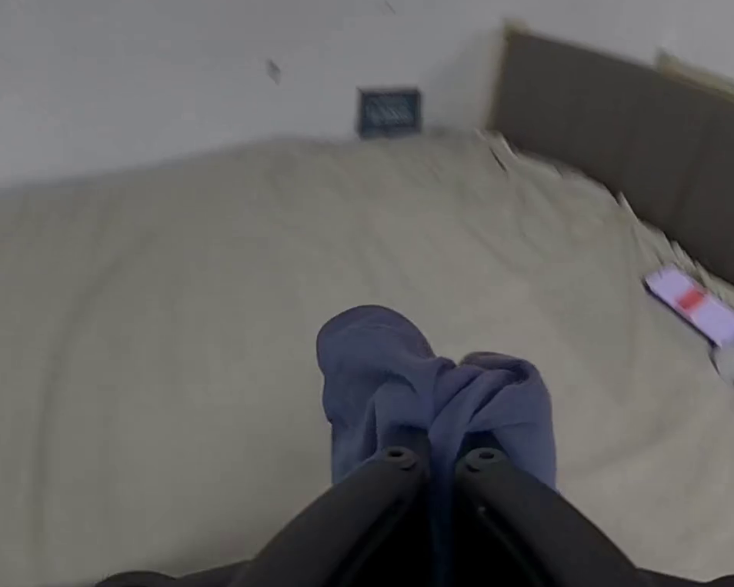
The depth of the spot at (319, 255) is 61.2 centimeters.
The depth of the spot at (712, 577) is 24.9 centimeters.
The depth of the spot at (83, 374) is 42.1 centimeters.
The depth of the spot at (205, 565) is 29.1 centimeters.
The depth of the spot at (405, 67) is 101.9 centimeters.
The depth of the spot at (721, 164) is 49.0 centimeters.
